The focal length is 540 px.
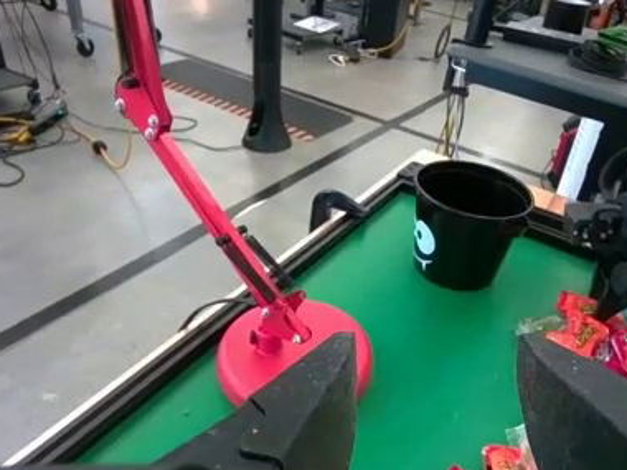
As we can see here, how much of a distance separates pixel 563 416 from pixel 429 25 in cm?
560.3

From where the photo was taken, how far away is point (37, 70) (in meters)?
3.514

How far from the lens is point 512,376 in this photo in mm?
527

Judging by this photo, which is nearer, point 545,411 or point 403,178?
point 545,411

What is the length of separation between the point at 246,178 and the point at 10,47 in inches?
83.73

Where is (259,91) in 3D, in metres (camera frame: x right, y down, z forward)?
(-0.256, -0.719, 2.798)

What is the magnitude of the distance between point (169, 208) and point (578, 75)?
5.856ft

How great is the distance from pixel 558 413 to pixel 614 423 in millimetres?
17

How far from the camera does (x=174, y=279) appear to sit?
6.471 ft

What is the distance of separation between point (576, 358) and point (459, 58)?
3.614 ft

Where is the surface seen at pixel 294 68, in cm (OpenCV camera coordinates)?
(-12.2, -123.0, 408.6)

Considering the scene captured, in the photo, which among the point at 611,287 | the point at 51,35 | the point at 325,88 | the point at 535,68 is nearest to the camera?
the point at 611,287

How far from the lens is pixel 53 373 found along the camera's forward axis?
1596 mm

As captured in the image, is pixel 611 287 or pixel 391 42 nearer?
pixel 611 287

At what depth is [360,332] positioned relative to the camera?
21.20 inches

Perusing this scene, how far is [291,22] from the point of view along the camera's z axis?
183.18 inches

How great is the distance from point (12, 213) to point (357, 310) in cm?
207.9

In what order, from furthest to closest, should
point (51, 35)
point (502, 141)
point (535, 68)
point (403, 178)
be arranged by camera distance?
point (51, 35) > point (502, 141) > point (535, 68) > point (403, 178)

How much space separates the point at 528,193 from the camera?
2.061 ft

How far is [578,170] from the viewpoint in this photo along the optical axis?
3.543 feet

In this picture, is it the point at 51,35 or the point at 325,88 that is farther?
the point at 51,35

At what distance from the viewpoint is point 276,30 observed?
2.666 m

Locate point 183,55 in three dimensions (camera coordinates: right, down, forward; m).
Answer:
(-0.904, -1.283, 4.064)
